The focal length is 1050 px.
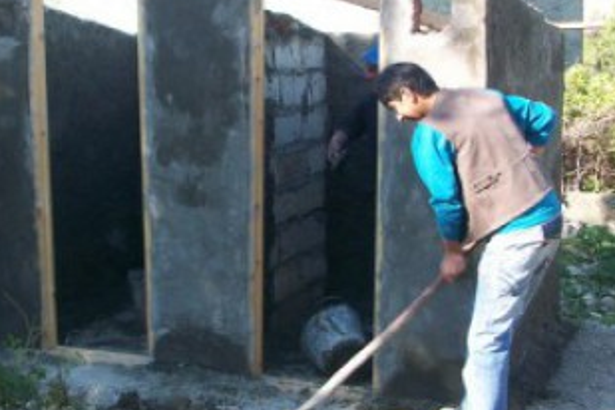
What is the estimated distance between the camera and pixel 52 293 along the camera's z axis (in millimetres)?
6236

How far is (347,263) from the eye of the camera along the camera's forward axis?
25.4ft

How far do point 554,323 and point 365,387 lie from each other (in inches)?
61.0

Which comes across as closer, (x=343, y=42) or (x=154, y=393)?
(x=154, y=393)

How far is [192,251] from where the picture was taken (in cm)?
585

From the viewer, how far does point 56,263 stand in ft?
21.8

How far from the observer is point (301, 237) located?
6.99 meters

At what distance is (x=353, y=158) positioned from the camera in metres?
7.59

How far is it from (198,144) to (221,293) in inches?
33.1

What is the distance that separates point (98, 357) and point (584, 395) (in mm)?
2707

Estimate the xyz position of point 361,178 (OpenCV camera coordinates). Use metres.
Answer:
(0.38, -0.20, 7.61)

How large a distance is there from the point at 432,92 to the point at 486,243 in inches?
32.5

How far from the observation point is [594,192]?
409 inches

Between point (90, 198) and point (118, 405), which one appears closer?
point (118, 405)

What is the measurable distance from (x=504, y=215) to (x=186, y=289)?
2.15 m

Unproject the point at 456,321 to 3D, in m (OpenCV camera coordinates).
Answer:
(0.73, 0.57, 5.32)

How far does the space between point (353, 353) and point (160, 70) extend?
75.8 inches

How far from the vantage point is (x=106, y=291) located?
7217 millimetres

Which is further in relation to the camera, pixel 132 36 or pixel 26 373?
pixel 132 36

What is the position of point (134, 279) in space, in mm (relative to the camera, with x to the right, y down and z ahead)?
(-1189, 515, 7141)

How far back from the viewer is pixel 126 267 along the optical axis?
7460 millimetres
